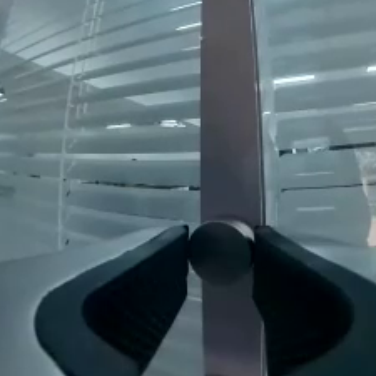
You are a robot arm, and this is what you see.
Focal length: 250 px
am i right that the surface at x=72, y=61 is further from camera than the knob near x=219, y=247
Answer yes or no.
Yes.
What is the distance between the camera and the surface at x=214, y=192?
13.6cm.
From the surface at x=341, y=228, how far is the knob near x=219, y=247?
6.5cm.
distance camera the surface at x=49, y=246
25.0cm.
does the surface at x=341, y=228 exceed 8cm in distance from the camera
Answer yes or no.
Yes.
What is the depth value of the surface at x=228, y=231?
11.4cm.
